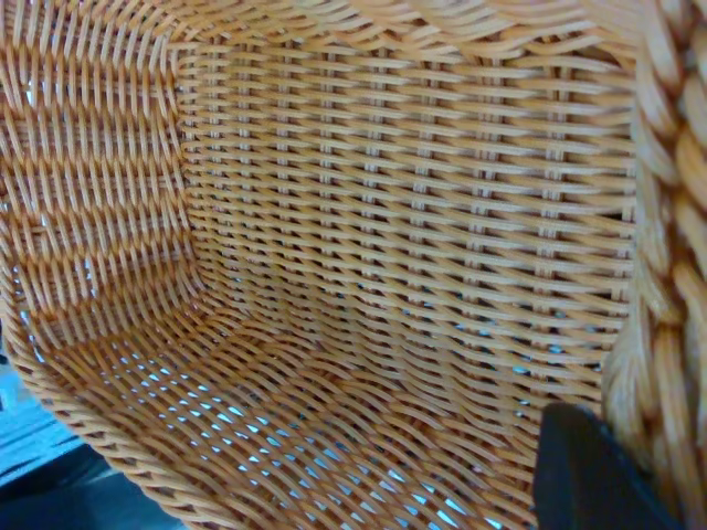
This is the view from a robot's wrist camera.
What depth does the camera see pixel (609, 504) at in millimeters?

90

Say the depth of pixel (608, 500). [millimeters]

90

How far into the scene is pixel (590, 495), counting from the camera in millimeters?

92

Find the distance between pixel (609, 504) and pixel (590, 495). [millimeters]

3

